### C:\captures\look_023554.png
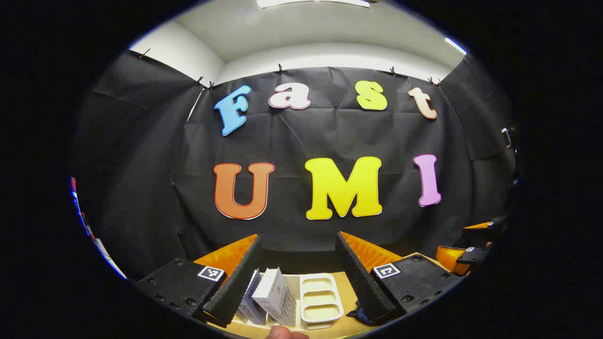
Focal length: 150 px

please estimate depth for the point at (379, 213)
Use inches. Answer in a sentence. From the lens, the point at (379, 213) is about 22.2 inches away.
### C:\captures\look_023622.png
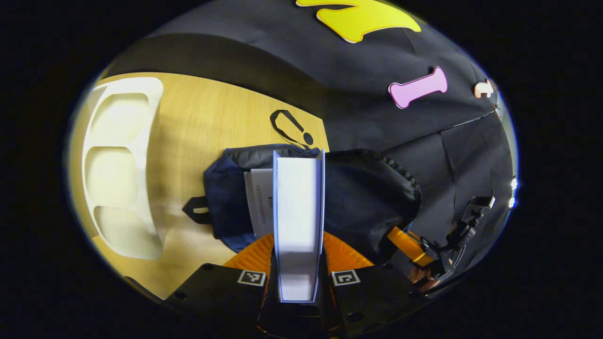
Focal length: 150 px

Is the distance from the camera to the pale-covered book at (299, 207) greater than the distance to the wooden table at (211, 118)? No
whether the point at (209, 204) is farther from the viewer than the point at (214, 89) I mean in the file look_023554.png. No
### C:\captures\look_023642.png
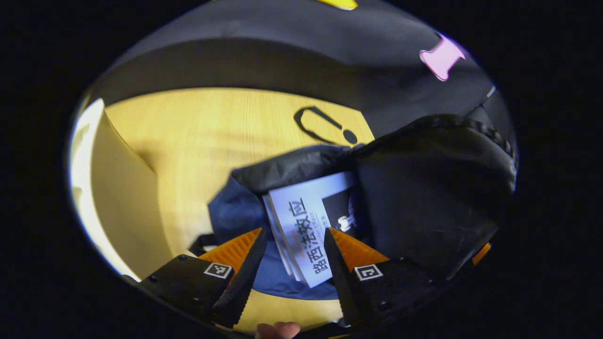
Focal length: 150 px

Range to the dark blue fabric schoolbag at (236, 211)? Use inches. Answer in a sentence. Along the camera's viewing axis, the dark blue fabric schoolbag at (236, 211) is 7.6 inches out.
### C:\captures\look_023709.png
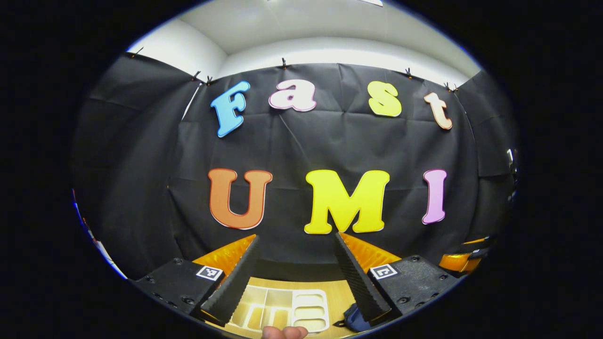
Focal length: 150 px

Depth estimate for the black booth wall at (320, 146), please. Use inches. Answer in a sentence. Measured from the camera, the black booth wall at (320, 146) is 23.3 inches away.
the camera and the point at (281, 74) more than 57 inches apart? No
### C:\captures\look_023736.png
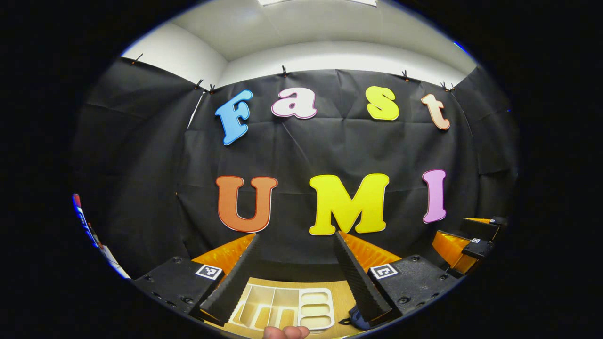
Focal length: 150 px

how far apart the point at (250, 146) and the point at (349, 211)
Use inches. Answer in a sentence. A straight line from the point at (250, 146) to the point at (349, 211) would be 22.0 inches long.
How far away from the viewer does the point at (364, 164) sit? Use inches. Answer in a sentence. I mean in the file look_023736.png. Looking through the camera, the point at (364, 164) is about 23.1 inches away.
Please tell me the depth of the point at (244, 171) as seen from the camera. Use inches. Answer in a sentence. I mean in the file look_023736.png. The point at (244, 171) lies at roughly 25.9 inches from the camera.
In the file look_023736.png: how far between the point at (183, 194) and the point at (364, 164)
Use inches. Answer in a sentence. Measured point to point, the point at (183, 194) and the point at (364, 164) are 35.0 inches apart.
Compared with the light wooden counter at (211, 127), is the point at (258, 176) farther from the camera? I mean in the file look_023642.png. No
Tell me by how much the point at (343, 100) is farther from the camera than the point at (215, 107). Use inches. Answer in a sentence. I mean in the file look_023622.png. Behind the point at (215, 107), at a greater camera distance, sits the point at (343, 100), by 6.8 inches.
